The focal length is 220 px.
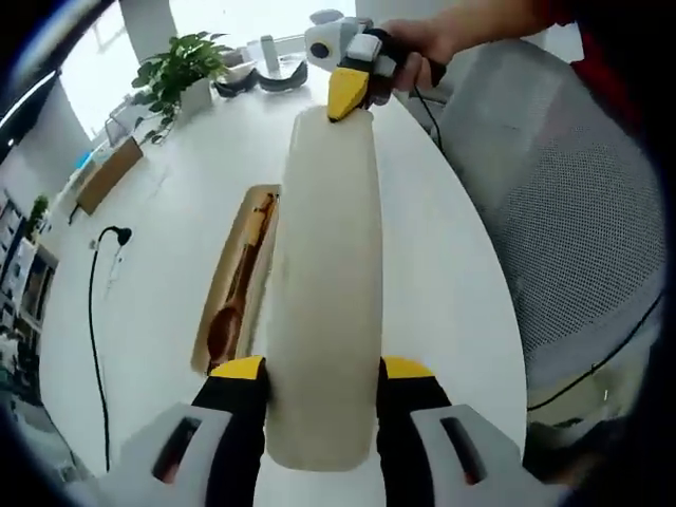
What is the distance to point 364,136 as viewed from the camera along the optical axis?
122mm

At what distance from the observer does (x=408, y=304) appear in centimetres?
20.4

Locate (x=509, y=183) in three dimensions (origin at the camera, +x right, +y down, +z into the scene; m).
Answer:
(0.247, -0.101, 0.223)

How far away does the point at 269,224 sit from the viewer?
24.6 cm

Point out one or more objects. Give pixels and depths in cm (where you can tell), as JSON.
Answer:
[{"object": "white bench", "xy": [148, 254], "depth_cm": 27.1}, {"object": "black cable", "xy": [91, 306]}, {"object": "case tray", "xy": [230, 282], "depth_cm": 21.7}]

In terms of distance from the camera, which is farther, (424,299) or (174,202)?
(174,202)

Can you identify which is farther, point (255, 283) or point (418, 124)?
point (418, 124)

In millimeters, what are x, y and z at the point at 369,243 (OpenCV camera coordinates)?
(18, -6, 103)

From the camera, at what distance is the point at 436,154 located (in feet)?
1.04

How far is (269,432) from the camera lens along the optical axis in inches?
3.34

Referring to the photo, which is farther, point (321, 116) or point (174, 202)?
point (174, 202)

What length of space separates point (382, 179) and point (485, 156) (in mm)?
175

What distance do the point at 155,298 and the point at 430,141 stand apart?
0.51 metres

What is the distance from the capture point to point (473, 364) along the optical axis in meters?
0.16

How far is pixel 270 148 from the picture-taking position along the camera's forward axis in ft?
1.19

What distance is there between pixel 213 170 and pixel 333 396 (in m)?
0.41

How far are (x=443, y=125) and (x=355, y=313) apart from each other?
42.0cm

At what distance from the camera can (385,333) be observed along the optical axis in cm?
19.3
